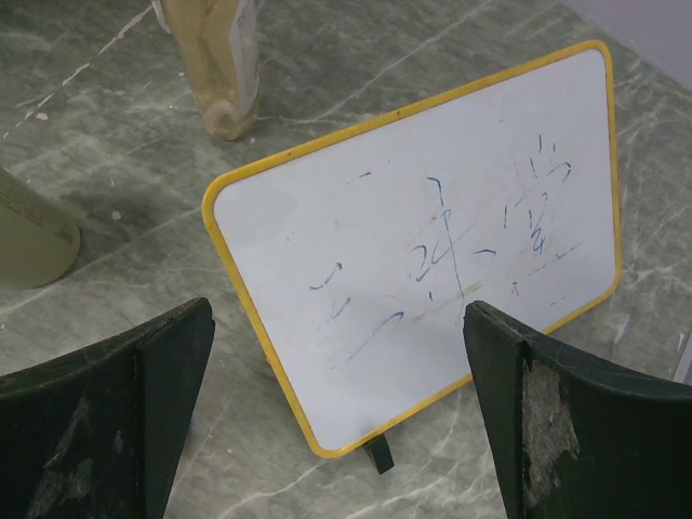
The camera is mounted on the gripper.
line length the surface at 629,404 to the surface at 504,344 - 49 millimetres
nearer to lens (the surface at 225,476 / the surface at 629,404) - The surface at 629,404
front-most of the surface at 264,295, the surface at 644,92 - The surface at 264,295
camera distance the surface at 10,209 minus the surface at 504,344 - 137 millimetres
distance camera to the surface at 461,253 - 296 millimetres
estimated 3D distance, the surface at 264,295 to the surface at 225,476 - 160 millimetres
